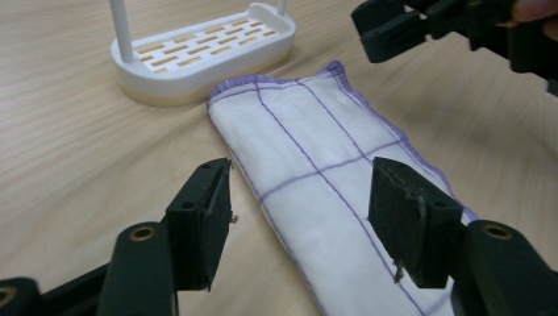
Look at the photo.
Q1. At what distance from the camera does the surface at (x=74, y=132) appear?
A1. 7 inches

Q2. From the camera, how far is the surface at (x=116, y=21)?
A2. 6 inches

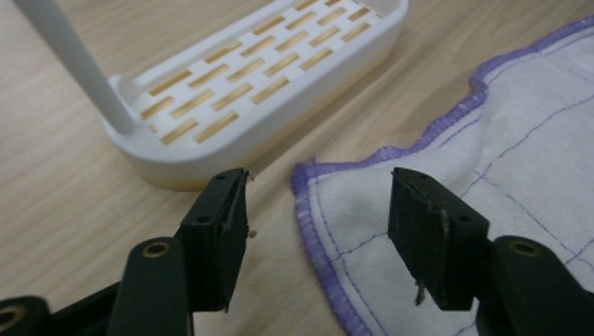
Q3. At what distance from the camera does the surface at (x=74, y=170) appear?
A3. 5 inches

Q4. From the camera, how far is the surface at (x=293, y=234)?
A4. 5 inches

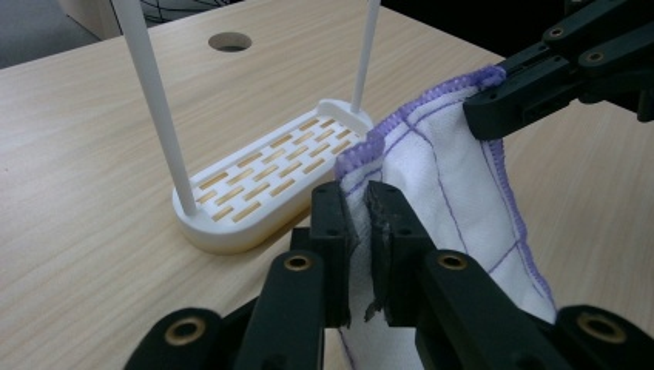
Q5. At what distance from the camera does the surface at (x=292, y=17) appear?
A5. 18 inches

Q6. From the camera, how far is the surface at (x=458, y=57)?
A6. 17 inches

